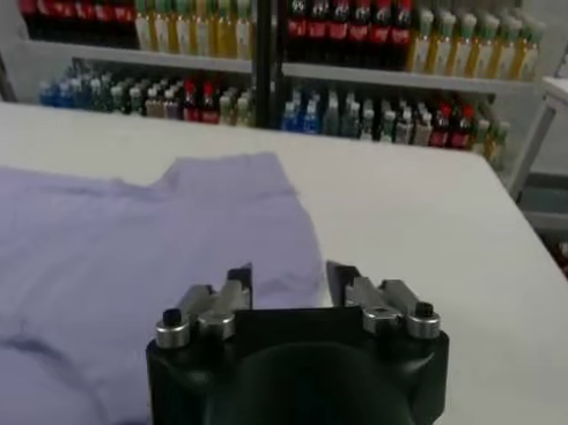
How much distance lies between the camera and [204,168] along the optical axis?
0.548 metres

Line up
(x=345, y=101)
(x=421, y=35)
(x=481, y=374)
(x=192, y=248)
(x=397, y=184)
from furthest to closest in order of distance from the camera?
(x=345, y=101), (x=421, y=35), (x=397, y=184), (x=192, y=248), (x=481, y=374)

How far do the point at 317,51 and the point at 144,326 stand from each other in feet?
4.150

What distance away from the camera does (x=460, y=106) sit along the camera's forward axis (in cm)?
144.3

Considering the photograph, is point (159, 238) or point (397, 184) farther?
point (397, 184)

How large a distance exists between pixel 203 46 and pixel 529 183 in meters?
1.954

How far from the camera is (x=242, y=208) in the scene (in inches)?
18.90

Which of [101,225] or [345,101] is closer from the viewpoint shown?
[101,225]

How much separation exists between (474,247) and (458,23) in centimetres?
113.0

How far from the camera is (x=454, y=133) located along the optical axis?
1420 millimetres

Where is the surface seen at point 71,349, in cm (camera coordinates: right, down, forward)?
(-16.7, 10.7, 30.4)

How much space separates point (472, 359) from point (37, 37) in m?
1.747

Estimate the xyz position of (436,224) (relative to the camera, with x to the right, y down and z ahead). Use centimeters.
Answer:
(19.2, 1.5, 47.2)

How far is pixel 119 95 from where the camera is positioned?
1.522 m

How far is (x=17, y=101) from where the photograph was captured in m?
1.530

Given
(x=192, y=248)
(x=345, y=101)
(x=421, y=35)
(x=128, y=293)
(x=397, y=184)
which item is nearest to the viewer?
(x=128, y=293)

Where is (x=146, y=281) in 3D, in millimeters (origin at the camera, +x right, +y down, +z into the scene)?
(-131, 66, 370)

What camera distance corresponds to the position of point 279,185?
52.2cm

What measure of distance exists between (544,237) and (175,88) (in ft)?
5.114

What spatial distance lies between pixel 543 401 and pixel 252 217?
1.080 feet

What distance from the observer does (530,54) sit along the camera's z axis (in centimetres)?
126.4

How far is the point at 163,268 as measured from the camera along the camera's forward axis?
0.386 meters

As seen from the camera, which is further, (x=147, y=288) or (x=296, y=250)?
(x=296, y=250)
